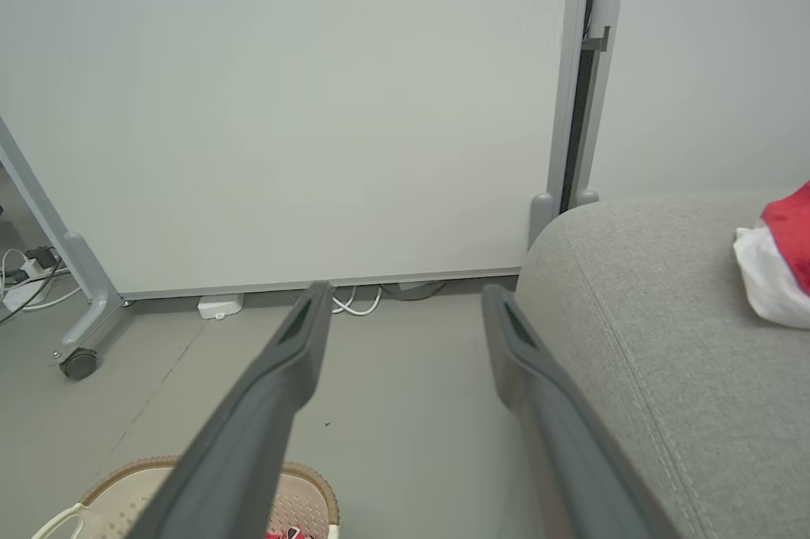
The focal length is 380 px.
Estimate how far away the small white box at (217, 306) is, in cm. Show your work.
True size ≈ 9.8 cm
Edge pixels: (197, 308), (242, 305)
Size in the image = √((242 - 197)² + (308 - 305)²) = 45 px
Depth = focal length · true size / size in the image = 380 · 9.8 / 45 = 82.8 cm
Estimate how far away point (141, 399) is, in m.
0.693
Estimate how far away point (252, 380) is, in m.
0.074
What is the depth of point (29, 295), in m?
1.017
